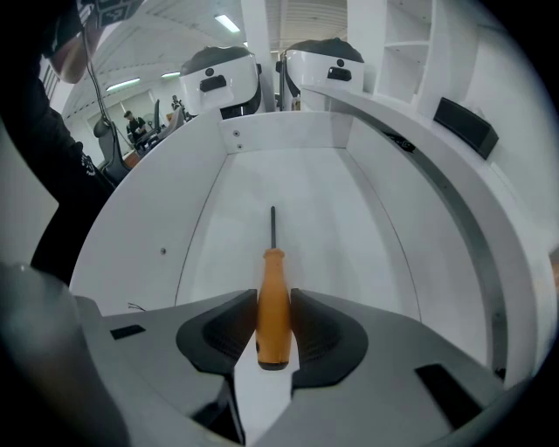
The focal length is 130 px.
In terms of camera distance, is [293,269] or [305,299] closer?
[305,299]

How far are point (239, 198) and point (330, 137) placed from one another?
0.225 metres

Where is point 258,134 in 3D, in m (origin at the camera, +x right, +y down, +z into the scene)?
(-0.042, -0.189, 0.241)

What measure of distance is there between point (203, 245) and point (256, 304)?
10.5 centimetres

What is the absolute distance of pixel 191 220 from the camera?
16.8 centimetres

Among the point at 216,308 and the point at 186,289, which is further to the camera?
the point at 186,289

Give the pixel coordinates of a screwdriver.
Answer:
(272, 297)

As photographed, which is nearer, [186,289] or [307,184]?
[186,289]

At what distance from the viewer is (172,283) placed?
12.4 cm

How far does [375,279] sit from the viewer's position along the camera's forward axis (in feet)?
0.386

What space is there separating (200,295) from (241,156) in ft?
0.875

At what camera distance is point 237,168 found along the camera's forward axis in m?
0.240

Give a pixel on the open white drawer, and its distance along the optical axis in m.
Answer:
(341,235), 0.149 m

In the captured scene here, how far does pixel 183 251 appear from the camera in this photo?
14.9cm

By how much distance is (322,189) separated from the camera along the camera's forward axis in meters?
0.190

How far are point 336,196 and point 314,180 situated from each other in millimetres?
47

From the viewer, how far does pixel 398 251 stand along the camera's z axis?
0.129 m

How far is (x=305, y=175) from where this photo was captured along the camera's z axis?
21.2cm

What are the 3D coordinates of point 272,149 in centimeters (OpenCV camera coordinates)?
(-1.4, -16.6, 26.5)
